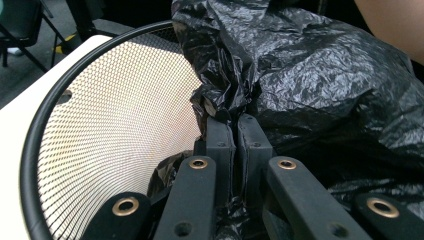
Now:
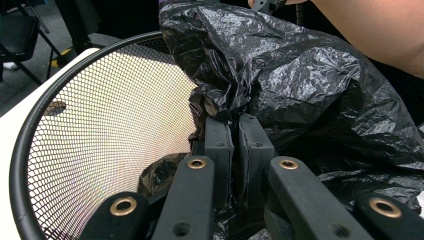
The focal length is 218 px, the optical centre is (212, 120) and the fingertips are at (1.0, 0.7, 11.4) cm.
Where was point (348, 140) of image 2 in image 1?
[373, 151]
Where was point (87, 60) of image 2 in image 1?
[98, 51]
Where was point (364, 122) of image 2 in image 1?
[392, 133]
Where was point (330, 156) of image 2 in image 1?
[354, 163]
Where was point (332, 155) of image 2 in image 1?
[356, 162]
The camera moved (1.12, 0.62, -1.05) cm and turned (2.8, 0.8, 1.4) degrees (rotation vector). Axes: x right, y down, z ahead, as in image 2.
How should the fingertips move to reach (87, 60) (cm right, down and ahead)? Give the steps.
In image 1: (98, 51)
Lens distortion: small
Corrected for the turn = (98, 51) rotated by (-2.8, -0.8, -1.4) degrees = (94, 65)
Disparity in x = 94 - 87 = 7 px, too small to triangulate
Estimated depth ≈ 18.0 cm
Right of the camera = (x - centre x) * depth / focal length = (87 - 212) * 18.0 / 218 = -10.3 cm
Down from the camera = (y - centre y) * depth / focal length = (60 - 120) * 18.0 / 218 = -5.0 cm
From the fingertips = (right, down, depth) - fingertips = (-10.3, -5.0, 18.0) - (1.0, 0.7, 11.4) = (-11.3, -5.7, 6.6) cm
Between the fingers? no
